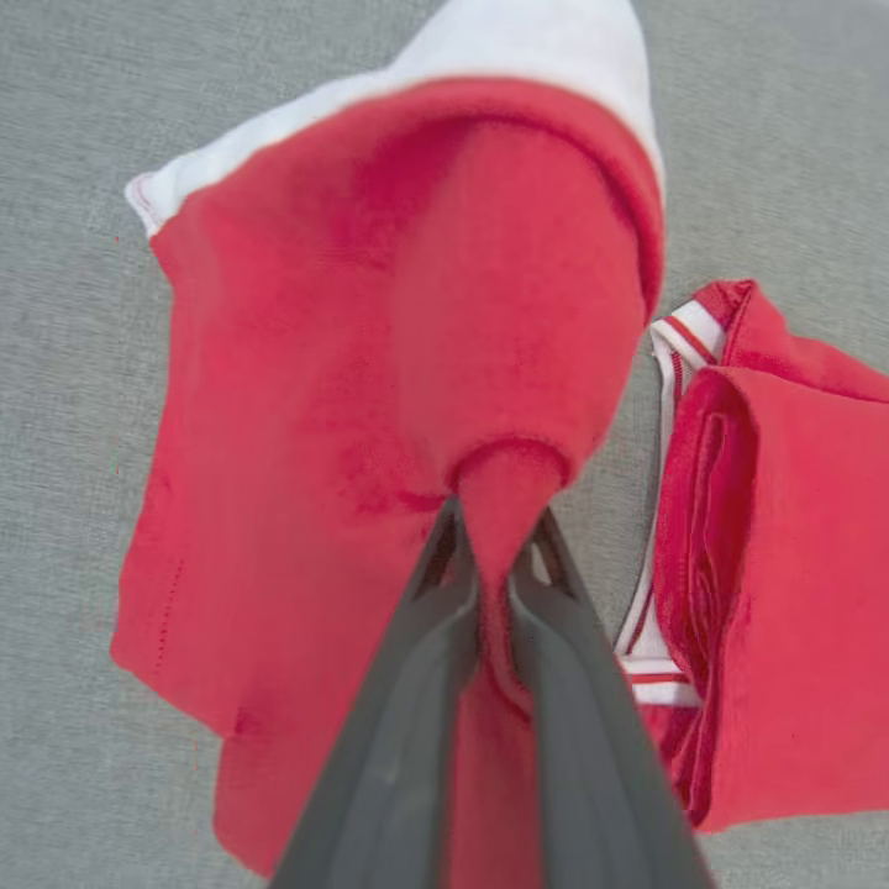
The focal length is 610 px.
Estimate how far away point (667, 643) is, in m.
0.21
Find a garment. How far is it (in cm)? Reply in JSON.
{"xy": [851, 643], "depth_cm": 20.2}
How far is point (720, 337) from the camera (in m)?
0.21
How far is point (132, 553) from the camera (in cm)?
19.2
